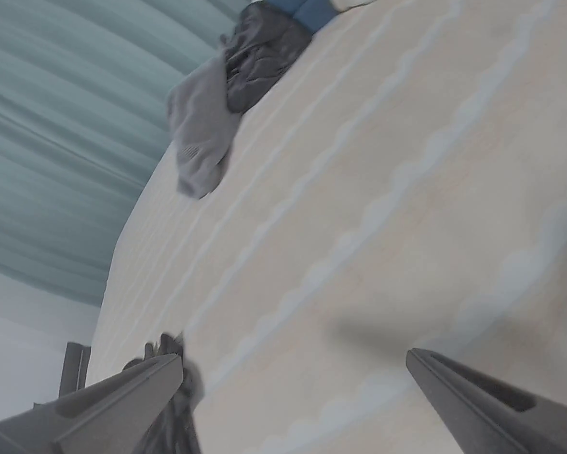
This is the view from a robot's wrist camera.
**Question:** Give me the range from the camera to the surface at <215, 385>.
(a) 0.192 metres
(b) 0.305 metres
(c) 0.121 metres
(d) 0.484 metres
**Answer:** (a)

**Question:** Which one is less deep in the scene, the surface at <326, 127> or the surface at <433, 90>?
(a) the surface at <326, 127>
(b) the surface at <433, 90>
**Answer:** (b)

**Question:** i need the depth for the surface at <270, 407>
(a) 0.096 metres
(b) 0.141 metres
(c) 0.307 metres
(d) 0.208 metres
**Answer:** (b)

**Question:** How far is the surface at <98, 55> from where the picture was taken?
(a) 2.895 metres
(b) 1.004 metres
(c) 4.914 metres
(d) 1.705 metres
**Answer:** (b)

